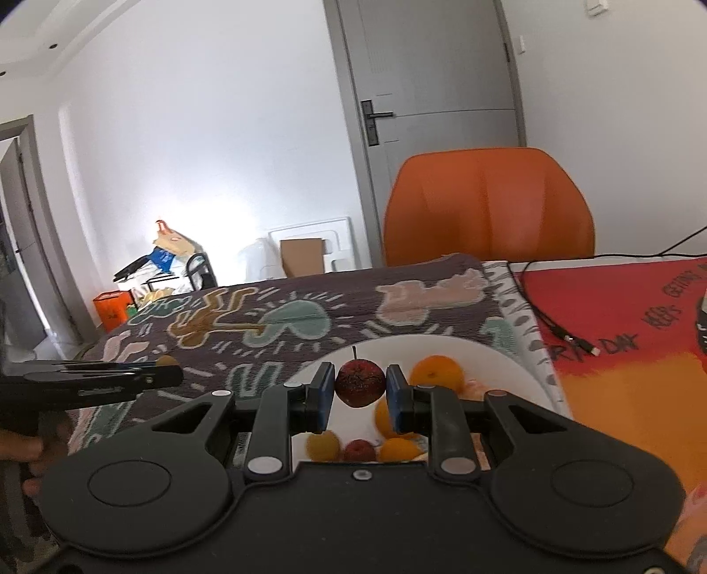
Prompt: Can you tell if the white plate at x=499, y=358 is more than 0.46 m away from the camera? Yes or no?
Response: no

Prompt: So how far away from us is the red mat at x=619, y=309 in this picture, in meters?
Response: 0.31 m

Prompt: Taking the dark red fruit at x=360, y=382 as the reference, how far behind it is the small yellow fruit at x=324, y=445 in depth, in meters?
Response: 0.08 m

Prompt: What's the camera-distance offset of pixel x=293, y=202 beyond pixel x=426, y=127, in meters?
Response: 0.25 m

